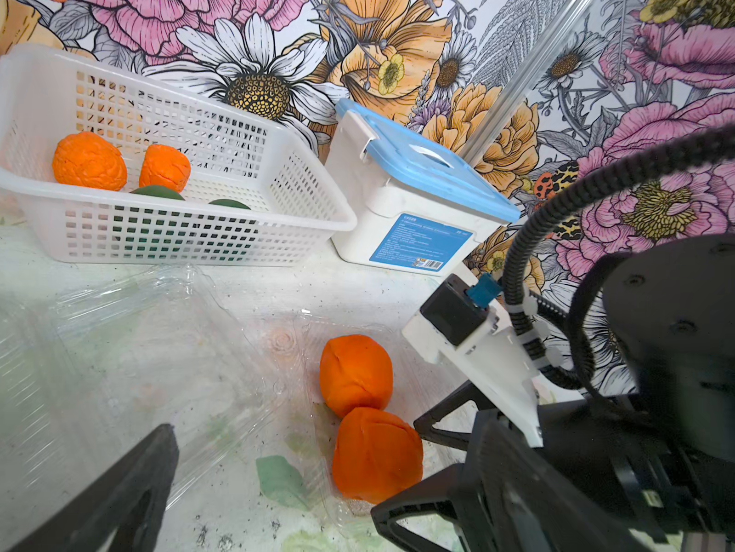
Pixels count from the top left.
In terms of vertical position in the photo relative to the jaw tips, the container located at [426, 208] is further up.
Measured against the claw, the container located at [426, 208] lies right.
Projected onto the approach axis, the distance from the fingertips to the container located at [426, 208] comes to 39.3 centimetres.
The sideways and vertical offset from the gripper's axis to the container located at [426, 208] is 14.2 centimetres to the right and 4.9 centimetres down.
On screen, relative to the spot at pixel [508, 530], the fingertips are higher.
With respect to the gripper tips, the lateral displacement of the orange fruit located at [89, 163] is 25.3 centimetres to the left.
